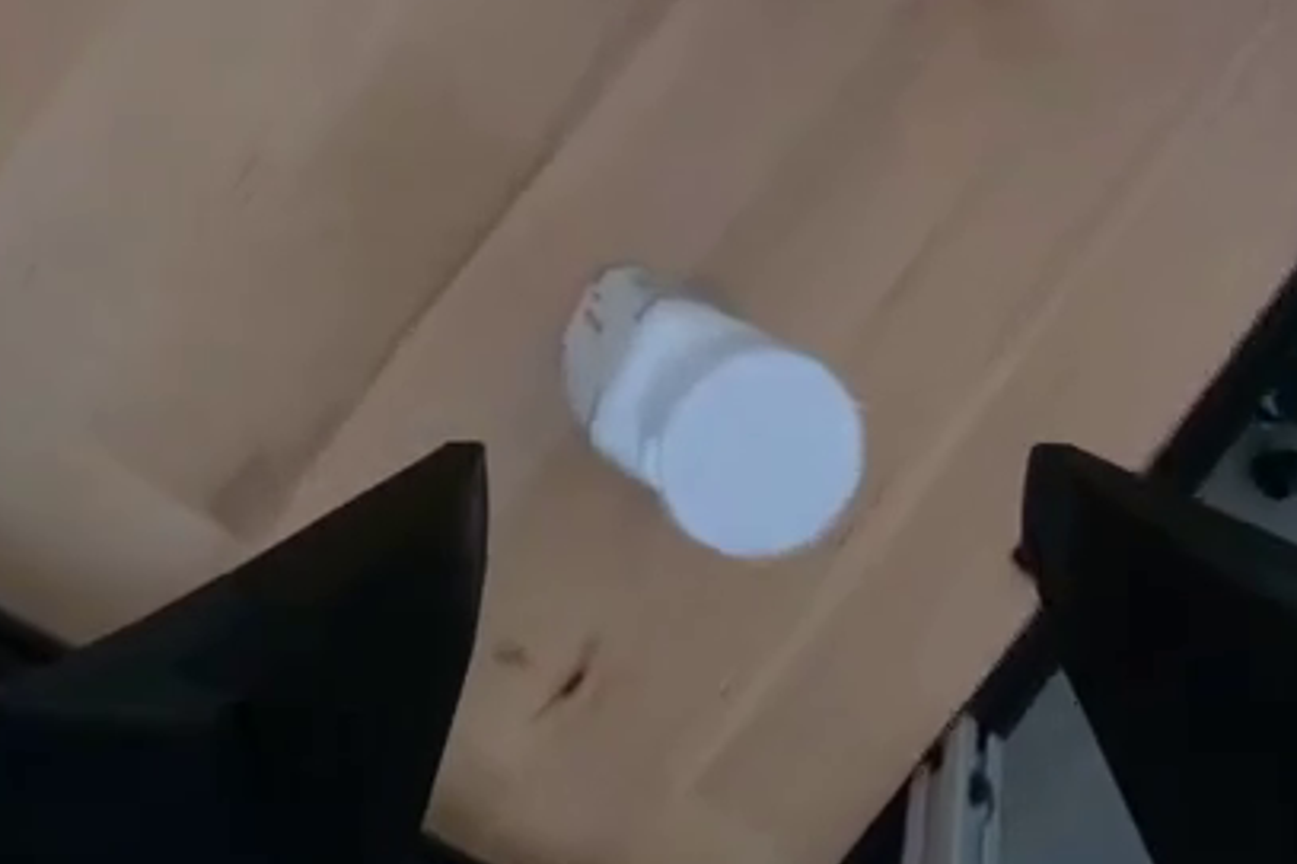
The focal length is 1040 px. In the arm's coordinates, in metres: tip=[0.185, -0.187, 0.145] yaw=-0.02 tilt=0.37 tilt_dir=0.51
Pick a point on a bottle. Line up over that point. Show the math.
Bottle: pixel (718, 422)
Where the gripper would land: (520, 298)
Error right in the picture ≈ 0.019 m
Error up in the picture ≈ -0.012 m
Picture right, in the arm's axes = (cos(yaw), sin(yaw)) = (cos(-0.02), sin(-0.02)) = (1.000, -0.020)
Picture up, in the arm's axes = (-sin(yaw), cos(yaw)) = (0.020, 1.000)
Move = error right × picture right + error up × picture up = 0.019 × (1.000, -0.020) + (-0.012) × (0.020, 1.000) = (0.019, -0.012) m
Goal = tip + move = (0.185, -0.187) + (0.019, -0.012) = (0.204, -0.199) m
Length of the move = √(0.019² + (-0.012)²) = 0.022 m
Lined up before the move (within 0.02 m)? 0.022 ≥ 0.02, so no
